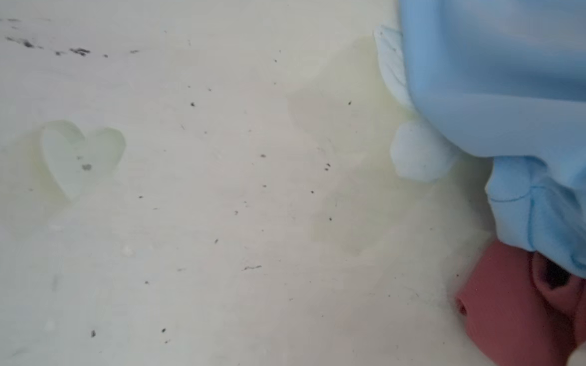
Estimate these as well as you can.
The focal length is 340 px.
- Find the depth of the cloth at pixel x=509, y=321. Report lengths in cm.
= 12.5
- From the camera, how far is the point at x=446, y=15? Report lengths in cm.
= 17.6
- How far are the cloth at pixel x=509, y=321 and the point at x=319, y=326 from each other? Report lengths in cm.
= 8.4
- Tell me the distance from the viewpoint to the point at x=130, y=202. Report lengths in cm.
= 16.5
